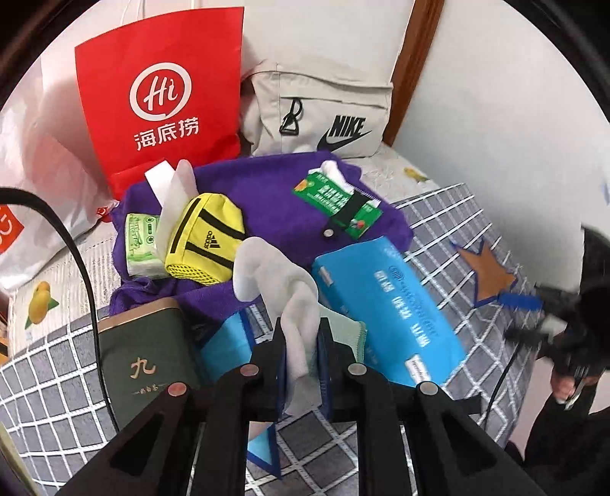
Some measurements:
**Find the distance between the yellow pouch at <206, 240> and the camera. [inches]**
The yellow pouch at <206, 240> sits about 8.8 inches away.

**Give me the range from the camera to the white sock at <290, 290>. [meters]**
Roughly 0.128 meters.

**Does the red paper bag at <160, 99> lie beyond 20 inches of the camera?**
No

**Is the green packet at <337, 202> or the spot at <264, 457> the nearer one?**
That's the spot at <264, 457>.

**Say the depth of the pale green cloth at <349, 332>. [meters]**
The pale green cloth at <349, 332> sits about 0.153 meters away.

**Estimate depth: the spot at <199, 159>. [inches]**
The camera is 12.3 inches from the spot at <199, 159>.

